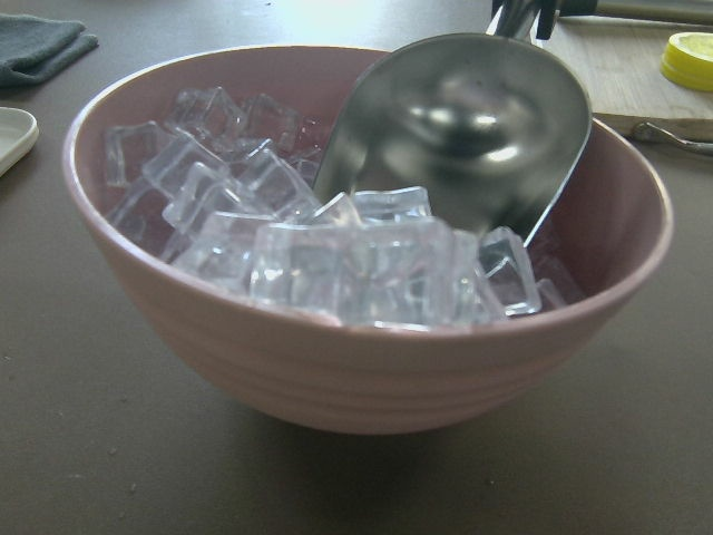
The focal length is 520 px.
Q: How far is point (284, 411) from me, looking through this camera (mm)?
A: 150mm.
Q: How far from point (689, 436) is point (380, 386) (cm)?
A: 16.3cm.
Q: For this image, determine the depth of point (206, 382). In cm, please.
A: 23.0cm.
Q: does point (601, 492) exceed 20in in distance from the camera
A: No.
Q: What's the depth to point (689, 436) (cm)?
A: 21.4cm.
